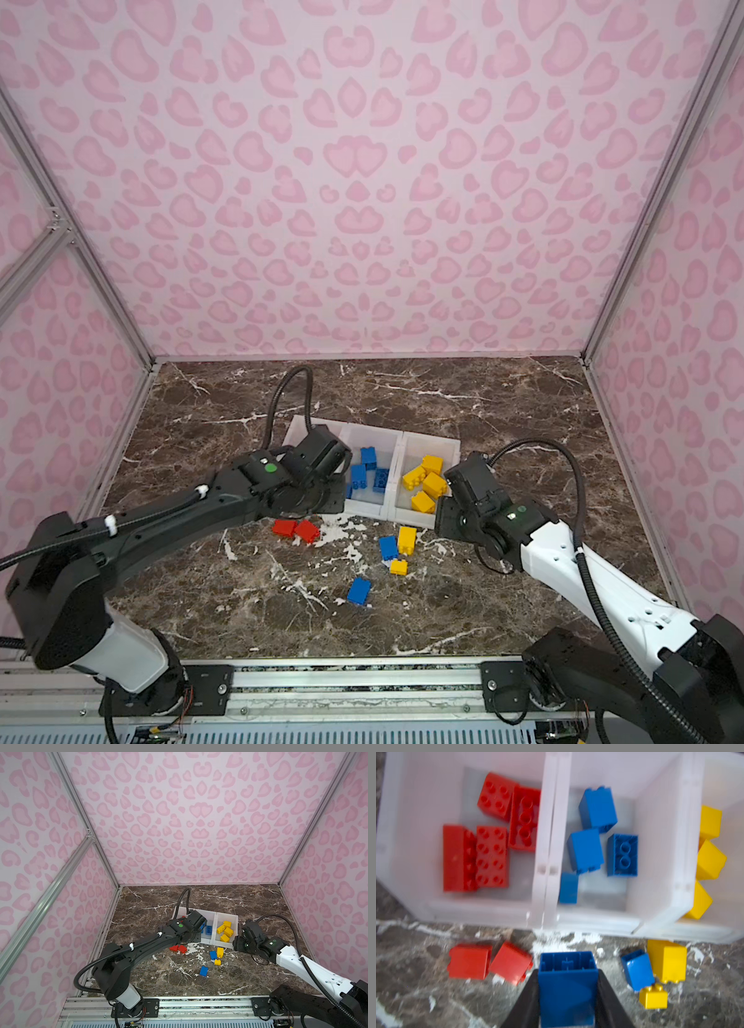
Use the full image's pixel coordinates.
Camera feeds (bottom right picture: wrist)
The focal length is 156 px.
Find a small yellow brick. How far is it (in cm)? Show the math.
Location: (653, 997)
Opposite edges: (639, 996), (667, 996)
Size in the image = 667 - 639 = 28 px
True size ≈ 3.6 cm
Depth = focal length × true size / size in the image = 156 × 3.6 / 28 = 20.1 cm
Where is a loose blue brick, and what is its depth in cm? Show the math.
Location: (637, 970)
Opposite edges: (624, 974), (651, 967)
Size in the image = √((651 - 624)² + (974 - 967)²) = 28 px
True size ≈ 3.6 cm
Depth = focal length × true size / size in the image = 156 × 3.6 / 28 = 20.1 cm
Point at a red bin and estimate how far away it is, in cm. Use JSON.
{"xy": [387, 847], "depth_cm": 11.0}
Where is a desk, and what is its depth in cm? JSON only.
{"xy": [411, 990], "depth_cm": 18.1}
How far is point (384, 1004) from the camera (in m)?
0.18
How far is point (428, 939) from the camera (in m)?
0.18
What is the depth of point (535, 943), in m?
0.20
